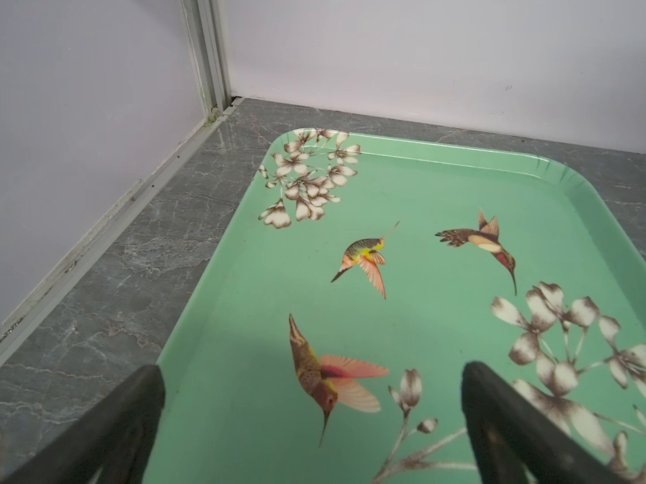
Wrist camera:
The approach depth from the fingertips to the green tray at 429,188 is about 0.211 meters.
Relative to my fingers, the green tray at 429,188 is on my right.
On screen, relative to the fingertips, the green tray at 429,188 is higher.
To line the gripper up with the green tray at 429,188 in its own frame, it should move 0.124 meters right and 0.027 meters down.
